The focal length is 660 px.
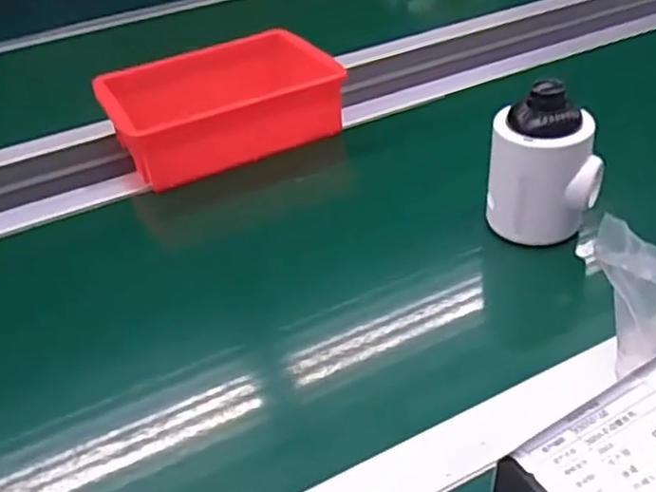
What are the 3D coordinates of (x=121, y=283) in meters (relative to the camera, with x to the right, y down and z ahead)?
(-0.348, 0.063, 1.116)

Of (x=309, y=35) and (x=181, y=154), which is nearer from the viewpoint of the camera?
(x=181, y=154)

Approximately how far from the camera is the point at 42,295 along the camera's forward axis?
103.6cm

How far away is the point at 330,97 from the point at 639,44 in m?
1.226

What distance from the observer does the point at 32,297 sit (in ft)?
3.357

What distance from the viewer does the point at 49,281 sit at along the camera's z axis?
102.6 centimetres

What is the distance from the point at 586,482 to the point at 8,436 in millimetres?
1017

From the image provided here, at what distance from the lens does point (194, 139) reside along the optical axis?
0.679 m

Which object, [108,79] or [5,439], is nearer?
[108,79]

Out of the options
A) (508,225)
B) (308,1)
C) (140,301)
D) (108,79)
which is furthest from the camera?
(308,1)

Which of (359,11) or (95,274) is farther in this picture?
(359,11)

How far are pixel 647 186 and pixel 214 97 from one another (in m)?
1.356

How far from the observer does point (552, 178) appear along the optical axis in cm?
51.0

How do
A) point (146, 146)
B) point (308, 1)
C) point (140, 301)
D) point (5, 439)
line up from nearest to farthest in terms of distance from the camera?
1. point (146, 146)
2. point (5, 439)
3. point (140, 301)
4. point (308, 1)

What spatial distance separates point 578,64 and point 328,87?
3.873ft

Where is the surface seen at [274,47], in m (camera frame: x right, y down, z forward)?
(-0.066, -0.248, 0.823)

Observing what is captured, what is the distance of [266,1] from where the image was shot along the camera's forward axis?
4.903 ft

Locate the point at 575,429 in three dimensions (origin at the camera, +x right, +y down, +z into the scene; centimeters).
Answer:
(8.7, 6.5, 23.2)

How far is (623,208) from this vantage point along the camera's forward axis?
69.08 inches

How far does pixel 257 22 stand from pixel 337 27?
0.185 meters

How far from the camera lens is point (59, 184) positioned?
1.147 metres

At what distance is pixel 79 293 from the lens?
1084 millimetres
